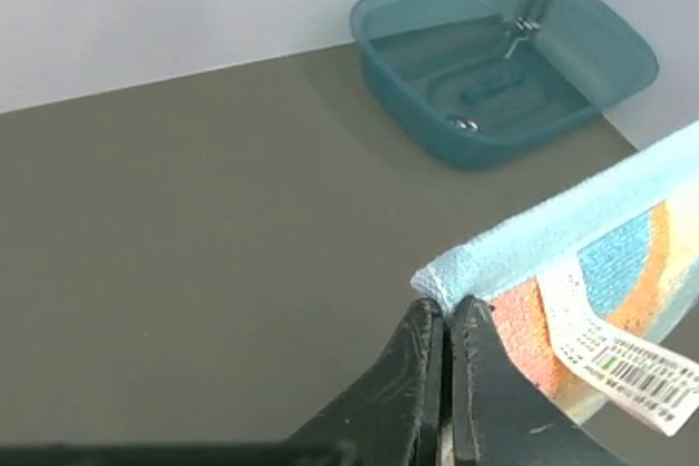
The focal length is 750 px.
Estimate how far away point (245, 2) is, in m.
0.749
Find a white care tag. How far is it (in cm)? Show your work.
Position in the image: (648, 379)
Edges: (537, 281), (691, 413)
Size in the image = sqrt((691 - 537)^2 + (413 - 281)^2) = 203 px
Physical size: about 4.2 cm
Depth = focal length * physical size / size in the image = 750 * 4.2 / 203 = 15.5 cm
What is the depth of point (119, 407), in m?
0.533
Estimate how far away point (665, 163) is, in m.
0.210
